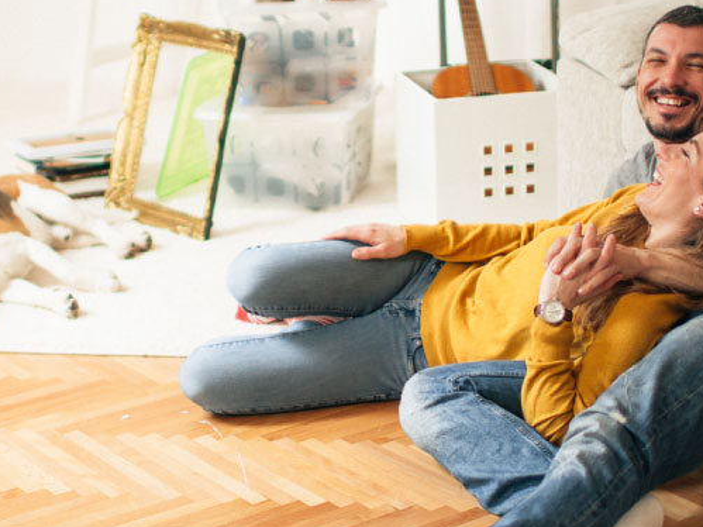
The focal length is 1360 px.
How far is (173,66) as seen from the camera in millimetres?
5233

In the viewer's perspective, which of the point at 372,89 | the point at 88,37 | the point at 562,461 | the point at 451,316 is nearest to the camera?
the point at 562,461

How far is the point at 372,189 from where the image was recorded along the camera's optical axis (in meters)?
3.80

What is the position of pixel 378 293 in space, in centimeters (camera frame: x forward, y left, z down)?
(223, -4, 5)

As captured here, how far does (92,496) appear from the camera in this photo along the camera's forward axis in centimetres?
203

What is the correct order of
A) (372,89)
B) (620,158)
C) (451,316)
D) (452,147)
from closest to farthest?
(451,316) → (620,158) → (452,147) → (372,89)

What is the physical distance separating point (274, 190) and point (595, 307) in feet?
5.94

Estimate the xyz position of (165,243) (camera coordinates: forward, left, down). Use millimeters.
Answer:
(3345, 460, -51)

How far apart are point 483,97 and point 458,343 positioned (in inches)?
46.8

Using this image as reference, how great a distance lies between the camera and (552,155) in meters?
3.25

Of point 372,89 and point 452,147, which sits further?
point 372,89

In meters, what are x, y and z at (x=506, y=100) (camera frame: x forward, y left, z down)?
(3.19, -0.35, -0.37)

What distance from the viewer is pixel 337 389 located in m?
2.30

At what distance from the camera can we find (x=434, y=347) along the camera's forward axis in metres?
2.17

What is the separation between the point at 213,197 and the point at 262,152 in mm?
277

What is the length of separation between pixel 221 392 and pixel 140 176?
181 centimetres

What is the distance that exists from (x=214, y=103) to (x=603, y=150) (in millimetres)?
1264

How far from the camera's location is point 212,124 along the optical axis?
11.4 ft

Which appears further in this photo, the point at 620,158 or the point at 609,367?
the point at 620,158

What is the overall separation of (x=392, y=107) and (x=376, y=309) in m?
2.74

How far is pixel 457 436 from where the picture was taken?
1905 millimetres

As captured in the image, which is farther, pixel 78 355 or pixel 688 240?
pixel 78 355

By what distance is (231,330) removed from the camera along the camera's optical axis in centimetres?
272
